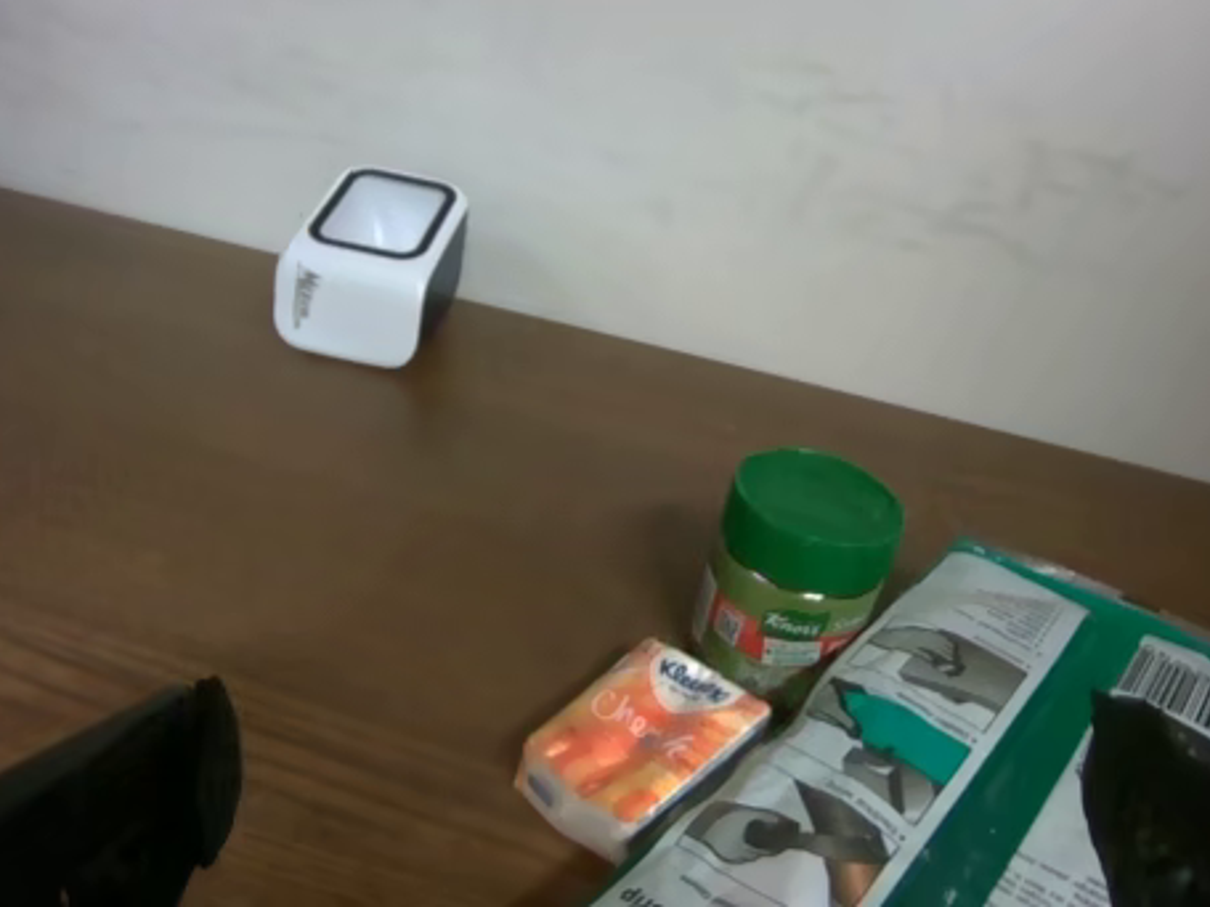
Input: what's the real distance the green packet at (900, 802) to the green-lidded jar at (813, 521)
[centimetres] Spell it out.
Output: ten centimetres
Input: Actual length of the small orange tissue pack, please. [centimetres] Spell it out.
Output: eight centimetres
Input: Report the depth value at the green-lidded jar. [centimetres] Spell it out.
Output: thirty-one centimetres
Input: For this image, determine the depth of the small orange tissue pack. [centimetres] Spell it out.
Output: twenty-nine centimetres
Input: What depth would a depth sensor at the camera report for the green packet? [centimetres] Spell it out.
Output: twenty-five centimetres
